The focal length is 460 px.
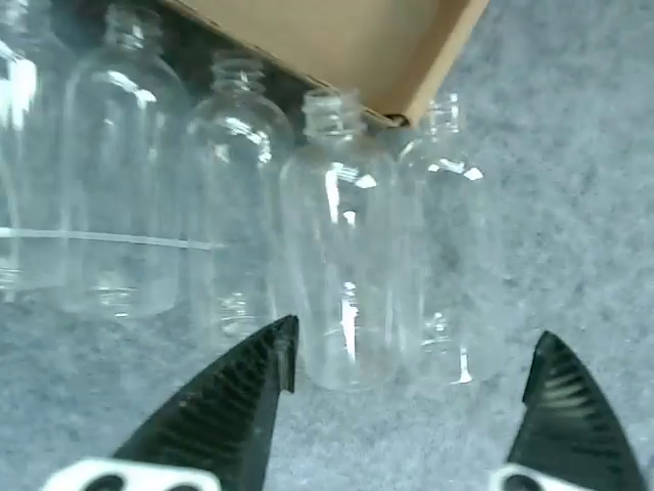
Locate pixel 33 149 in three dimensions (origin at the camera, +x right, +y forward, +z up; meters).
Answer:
(-0.125, 0.189, 0.039)

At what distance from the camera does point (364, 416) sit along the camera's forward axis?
0.223 metres

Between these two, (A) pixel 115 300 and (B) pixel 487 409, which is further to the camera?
(B) pixel 487 409

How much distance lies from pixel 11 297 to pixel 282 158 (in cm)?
13.2

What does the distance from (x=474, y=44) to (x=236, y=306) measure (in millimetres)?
152

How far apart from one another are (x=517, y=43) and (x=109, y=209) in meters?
0.185

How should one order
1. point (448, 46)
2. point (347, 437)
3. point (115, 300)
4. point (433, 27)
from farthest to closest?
point (347, 437)
point (115, 300)
point (433, 27)
point (448, 46)

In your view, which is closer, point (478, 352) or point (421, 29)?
point (421, 29)

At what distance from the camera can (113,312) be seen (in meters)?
0.204

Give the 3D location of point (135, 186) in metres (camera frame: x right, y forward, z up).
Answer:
(-0.086, 0.195, 0.025)

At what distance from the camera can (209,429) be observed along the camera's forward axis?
87 mm

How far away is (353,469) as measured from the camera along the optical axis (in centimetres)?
22.8

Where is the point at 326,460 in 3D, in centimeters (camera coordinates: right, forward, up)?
(-0.6, 22.6, -10.5)

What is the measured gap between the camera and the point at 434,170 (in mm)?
201

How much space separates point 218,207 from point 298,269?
0.044m

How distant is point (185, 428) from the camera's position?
0.281ft

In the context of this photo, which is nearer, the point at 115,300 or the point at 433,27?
the point at 433,27

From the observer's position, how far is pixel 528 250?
211mm

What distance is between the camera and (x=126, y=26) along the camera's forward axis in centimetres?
18.3

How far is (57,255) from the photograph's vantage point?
0.648 ft

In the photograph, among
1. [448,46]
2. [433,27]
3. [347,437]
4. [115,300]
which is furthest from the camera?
[347,437]

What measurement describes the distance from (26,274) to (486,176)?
204 mm

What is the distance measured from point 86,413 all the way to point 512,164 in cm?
22.3
